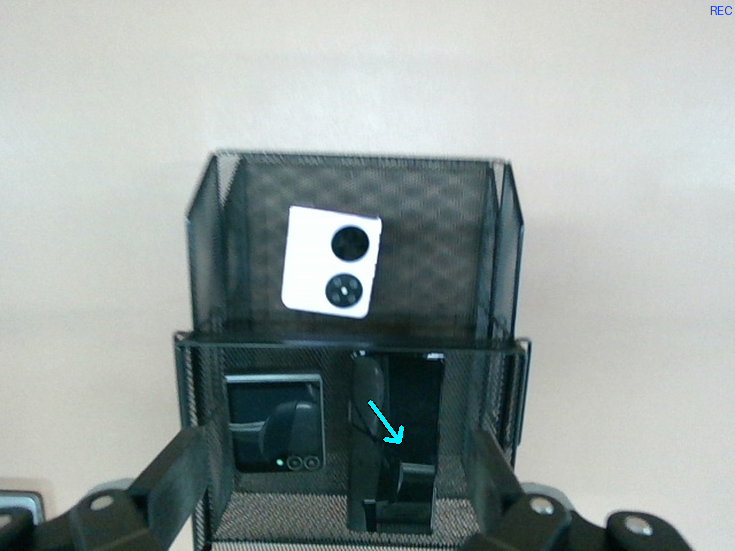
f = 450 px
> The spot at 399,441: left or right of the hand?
right
